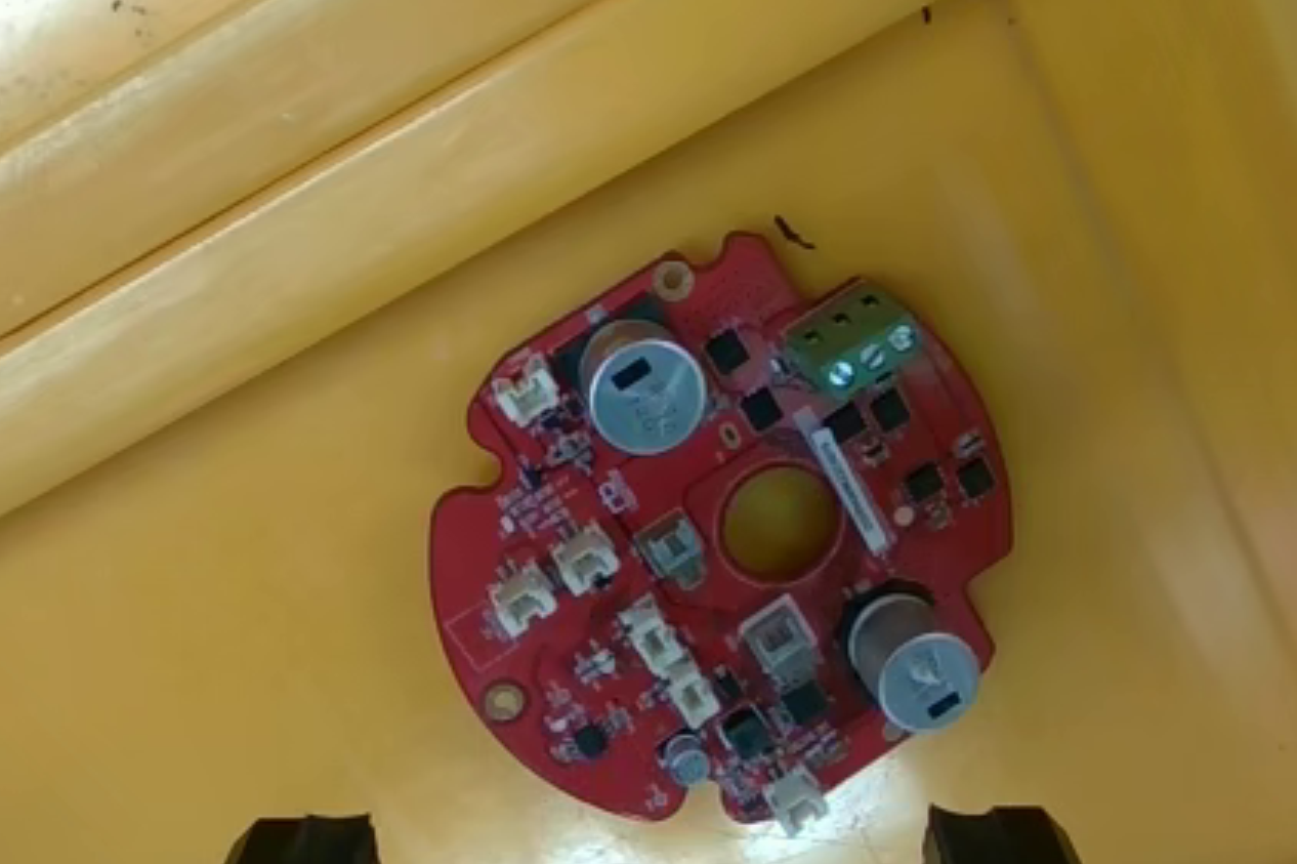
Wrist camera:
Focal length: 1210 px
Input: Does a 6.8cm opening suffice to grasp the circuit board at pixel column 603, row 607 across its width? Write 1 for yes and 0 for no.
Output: 0
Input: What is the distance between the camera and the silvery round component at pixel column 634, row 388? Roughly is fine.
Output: Somewhere near 17cm.
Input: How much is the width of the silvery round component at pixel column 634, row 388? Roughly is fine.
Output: I'd say 2cm.
